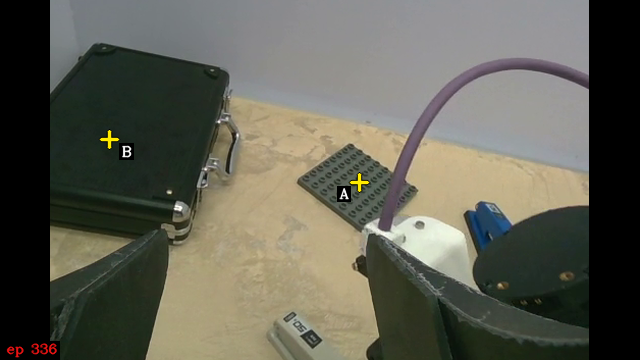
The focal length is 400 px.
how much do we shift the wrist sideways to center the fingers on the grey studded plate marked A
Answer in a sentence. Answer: The horizontal offset in the image from the tool tip to the grey studded plate marked A is 10.9 cm to the right.
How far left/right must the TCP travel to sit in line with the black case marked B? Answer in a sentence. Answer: The TCP must translate sideways to align with the black case marked B, by 19.2 cm to the left.
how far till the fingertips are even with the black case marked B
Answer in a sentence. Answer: The approach-axis offset between the TCP and the black case marked B is 25.2 cm.
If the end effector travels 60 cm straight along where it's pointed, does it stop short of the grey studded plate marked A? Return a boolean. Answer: False
